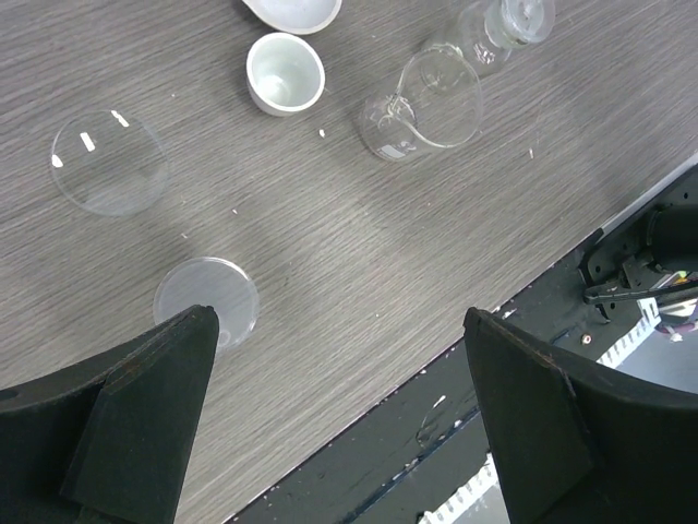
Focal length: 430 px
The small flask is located 21 cm from the end effector's fingertips.
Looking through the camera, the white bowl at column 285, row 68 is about 26 cm away.
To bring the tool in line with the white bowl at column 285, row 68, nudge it left.
